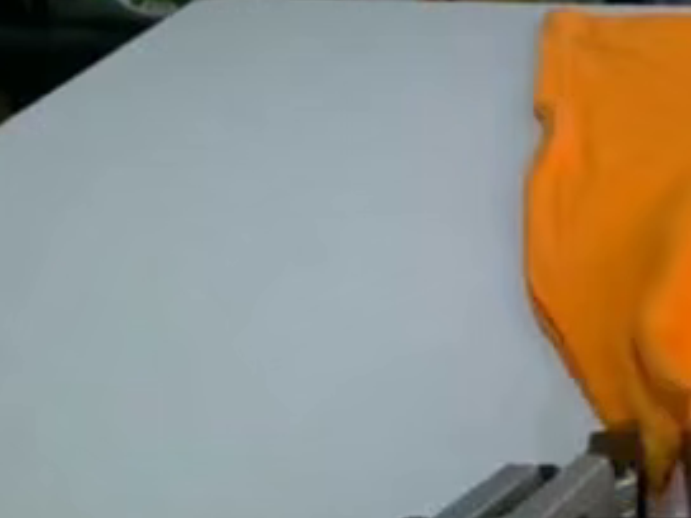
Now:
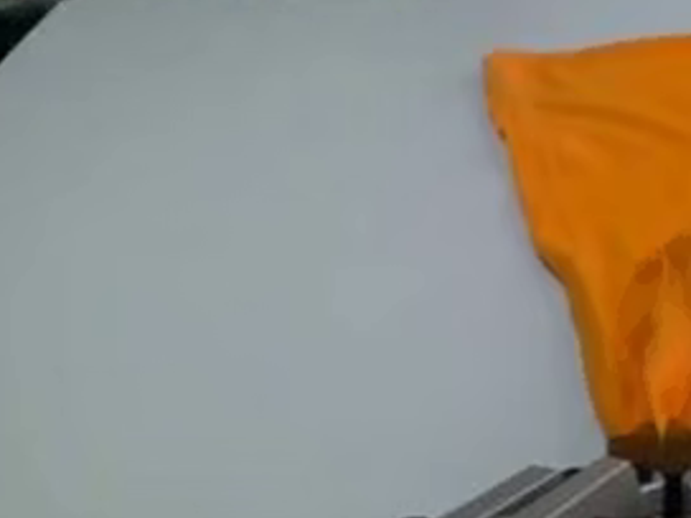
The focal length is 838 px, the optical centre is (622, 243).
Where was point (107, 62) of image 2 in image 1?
[215, 59]
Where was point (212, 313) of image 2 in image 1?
[233, 313]
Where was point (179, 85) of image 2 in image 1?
[273, 88]
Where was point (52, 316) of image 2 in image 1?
[78, 290]
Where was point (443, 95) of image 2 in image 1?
[527, 132]
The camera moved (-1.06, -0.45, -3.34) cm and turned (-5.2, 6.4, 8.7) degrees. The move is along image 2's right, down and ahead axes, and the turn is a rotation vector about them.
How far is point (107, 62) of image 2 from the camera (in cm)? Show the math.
Same point in image 1: (215, 59)
Lens distortion: small
Corrected for the turn = (215, 59) rotated by (5.2, -6.4, -8.7) degrees = (50, 40)
Parallax in x = 50 - 107 = -57 px
Pixels from centre = 50 - 622 = -572 px
Depth = (focal length * move right - pixels from centre * move ahead) / parallax = (838 * (-1.06) - (-572) * (-3.34)) / (-57) = (-888.28 - 1910.48) / (-57) = -2798.76 / (-57) = 49.1 cm
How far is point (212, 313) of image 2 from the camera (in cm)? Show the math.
Same point in image 1: (233, 313)
Lens distortion: small
Corrected for the turn = (233, 313) rotated by (5.2, -6.4, -8.7) degrees = (126, 307)
Parallax in x = 126 - 212 = -86 px
Pixels from centre = 126 - 622 = -496 px
Depth = (focal length * move right - pixels from centre * move ahead) / parallax = (838 * (-1.06) - (-496) * (-3.34)) / (-86) = (-888.28 - 1656.64) / (-86) = -2544.92 / (-86) = 29.6 cm
